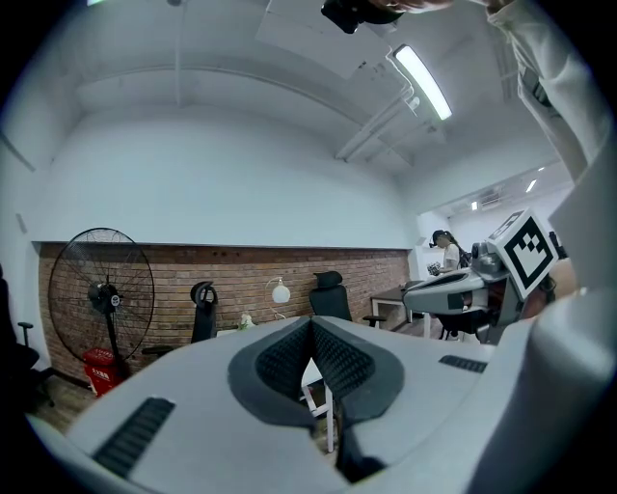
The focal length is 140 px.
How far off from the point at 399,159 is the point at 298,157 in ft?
6.97

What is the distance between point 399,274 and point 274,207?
2.41 m

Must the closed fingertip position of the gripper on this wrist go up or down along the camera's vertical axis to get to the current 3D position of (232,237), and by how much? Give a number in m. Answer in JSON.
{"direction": "up", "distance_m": 0.122}

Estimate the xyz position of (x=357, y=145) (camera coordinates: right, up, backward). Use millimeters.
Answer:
(668, 1448, -1776)

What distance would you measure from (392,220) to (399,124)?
157.0 cm

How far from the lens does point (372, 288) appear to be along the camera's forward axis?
1.94m

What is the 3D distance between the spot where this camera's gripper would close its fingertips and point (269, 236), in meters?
1.17

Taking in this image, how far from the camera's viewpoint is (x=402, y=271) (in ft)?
8.07

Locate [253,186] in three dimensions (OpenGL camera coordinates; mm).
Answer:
(-520, 545, -1216)

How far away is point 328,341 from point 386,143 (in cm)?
285.5

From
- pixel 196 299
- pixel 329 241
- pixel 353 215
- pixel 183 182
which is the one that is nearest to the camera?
pixel 196 299

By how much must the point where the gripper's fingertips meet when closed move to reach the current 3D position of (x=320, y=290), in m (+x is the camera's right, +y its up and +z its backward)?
(0.088, -0.363, -1.213)

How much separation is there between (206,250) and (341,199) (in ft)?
5.14

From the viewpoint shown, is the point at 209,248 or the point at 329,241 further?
the point at 329,241

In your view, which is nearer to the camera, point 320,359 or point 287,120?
point 320,359

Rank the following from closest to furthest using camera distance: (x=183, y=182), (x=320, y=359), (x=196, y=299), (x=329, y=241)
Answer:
1. (x=320, y=359)
2. (x=196, y=299)
3. (x=183, y=182)
4. (x=329, y=241)

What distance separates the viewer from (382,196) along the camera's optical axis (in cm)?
231.8

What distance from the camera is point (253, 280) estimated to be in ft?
3.96

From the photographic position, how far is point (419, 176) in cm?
241.1

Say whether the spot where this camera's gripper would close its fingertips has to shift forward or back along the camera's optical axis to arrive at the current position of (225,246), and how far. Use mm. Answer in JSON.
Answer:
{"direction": "forward", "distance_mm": 955}

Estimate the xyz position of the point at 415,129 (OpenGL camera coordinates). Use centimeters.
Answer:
(172.3, 190.9, -167.0)

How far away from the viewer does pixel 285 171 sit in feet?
4.66

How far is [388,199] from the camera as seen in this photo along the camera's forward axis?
94.77 inches

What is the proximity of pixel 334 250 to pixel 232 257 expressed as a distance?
1096mm

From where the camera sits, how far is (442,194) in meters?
2.11

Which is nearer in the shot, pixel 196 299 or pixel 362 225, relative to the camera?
pixel 196 299

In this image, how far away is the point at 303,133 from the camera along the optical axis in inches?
65.65
